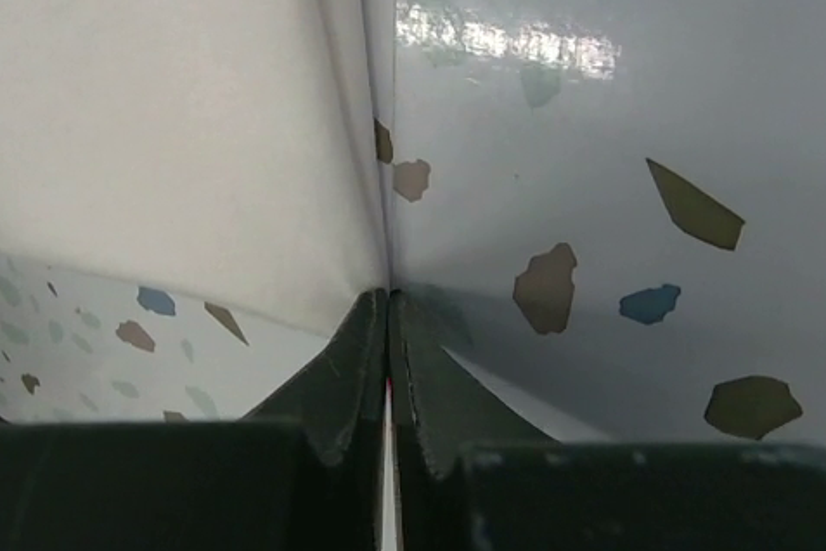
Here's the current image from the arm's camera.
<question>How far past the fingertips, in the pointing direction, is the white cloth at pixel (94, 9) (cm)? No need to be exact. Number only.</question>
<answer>6</answer>
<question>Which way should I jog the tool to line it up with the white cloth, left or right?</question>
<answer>left</answer>
